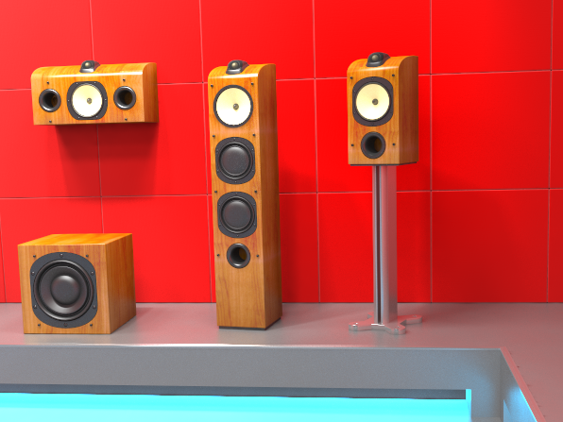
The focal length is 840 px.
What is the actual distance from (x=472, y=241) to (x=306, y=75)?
1.03 meters

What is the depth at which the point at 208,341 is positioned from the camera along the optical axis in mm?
3128

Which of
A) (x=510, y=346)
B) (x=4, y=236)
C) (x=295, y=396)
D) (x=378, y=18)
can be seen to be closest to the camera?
(x=510, y=346)

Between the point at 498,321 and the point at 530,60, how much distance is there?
1116 millimetres

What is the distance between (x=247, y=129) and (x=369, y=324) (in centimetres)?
89

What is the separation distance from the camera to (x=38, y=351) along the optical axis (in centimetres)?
313

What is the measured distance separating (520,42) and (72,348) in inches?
87.1

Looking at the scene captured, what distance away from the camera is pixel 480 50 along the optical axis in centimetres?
359

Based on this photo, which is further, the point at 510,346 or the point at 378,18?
the point at 378,18

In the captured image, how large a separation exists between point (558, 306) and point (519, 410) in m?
1.21

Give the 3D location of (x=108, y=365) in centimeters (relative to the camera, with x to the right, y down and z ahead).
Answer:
(-65, 58, 310)

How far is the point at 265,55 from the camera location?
3.71 meters

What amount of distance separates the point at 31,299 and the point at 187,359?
28.2 inches

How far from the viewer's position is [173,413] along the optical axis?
3074 millimetres

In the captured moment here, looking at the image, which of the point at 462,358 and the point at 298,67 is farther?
the point at 298,67

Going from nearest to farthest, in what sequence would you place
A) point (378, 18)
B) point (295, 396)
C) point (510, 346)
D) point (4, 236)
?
point (510, 346) < point (295, 396) < point (378, 18) < point (4, 236)

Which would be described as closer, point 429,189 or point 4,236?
point 429,189

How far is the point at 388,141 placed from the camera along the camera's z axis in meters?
3.11

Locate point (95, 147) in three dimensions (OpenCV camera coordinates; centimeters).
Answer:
(-85, -29, 385)

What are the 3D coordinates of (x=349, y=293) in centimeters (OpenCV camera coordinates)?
(31, 37, 376)

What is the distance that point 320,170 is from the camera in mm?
3726

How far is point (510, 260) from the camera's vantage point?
12.0ft

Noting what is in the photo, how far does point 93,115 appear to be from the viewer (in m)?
3.59
